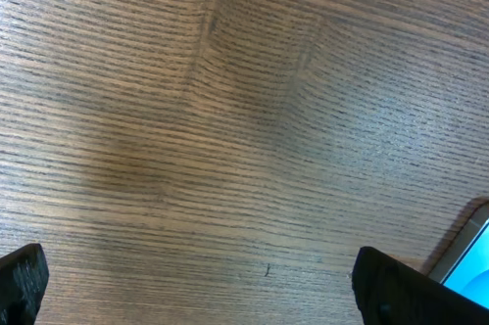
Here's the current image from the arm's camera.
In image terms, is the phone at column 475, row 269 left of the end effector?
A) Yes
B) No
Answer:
B
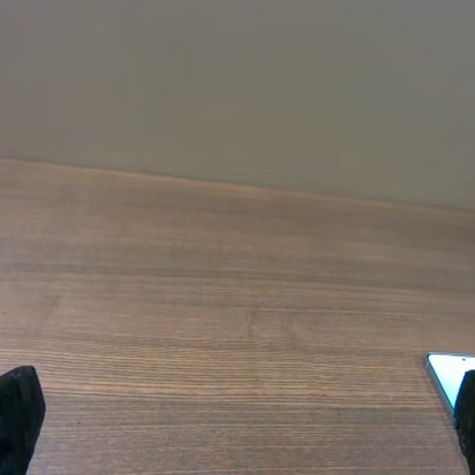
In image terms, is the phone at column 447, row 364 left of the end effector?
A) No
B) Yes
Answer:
A
